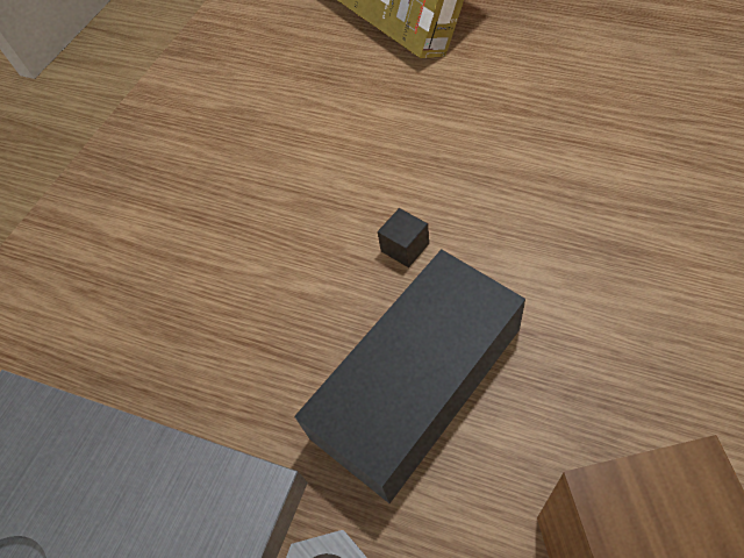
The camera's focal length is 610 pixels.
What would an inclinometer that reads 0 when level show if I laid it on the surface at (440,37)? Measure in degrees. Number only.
90
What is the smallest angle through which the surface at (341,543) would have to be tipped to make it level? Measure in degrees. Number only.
0
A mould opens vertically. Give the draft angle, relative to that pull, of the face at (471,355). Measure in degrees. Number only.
89
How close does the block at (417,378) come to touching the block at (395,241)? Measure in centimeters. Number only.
2
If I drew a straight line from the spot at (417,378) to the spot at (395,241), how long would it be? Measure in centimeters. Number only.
9
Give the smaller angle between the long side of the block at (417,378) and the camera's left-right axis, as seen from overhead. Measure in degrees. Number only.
50
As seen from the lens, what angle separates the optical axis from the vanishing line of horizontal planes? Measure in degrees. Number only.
57
